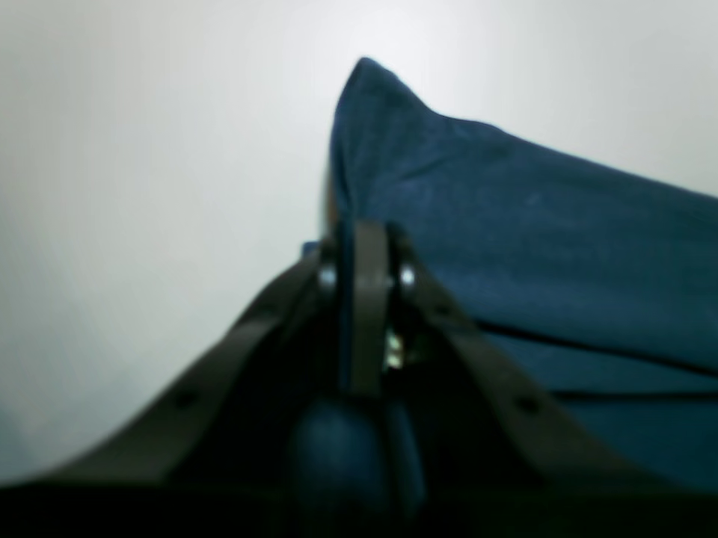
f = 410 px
How far off is pixel (68,258) from whoever took this picture? about 14.0 centimeters
How far off is pixel (648,83) from whoever took this picture? about 13.4 centimeters
How far off is pixel (431,51) from whoever took this picture? about 13.5 centimeters
How far off is pixel (17,92) from whoever took this picture? about 13.7 centimeters
How far off is pixel (587,140) from whoever took this picture? about 13.5 centimeters
How far off is pixel (374,306) from whoever took this picture? about 10.1 centimeters
Could you estimate how far pixel (139,181) is from the camera? about 13.8 centimeters
Straight-line distance, pixel (431,51) to pixel (68,258)? about 14.3 centimeters
